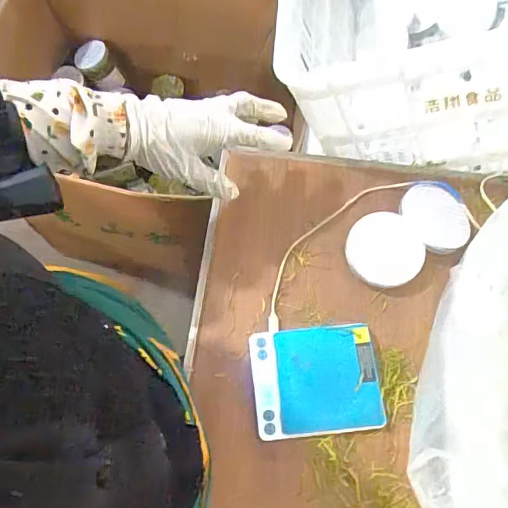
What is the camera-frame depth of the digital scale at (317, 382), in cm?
48.8
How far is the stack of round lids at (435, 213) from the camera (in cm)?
54.9
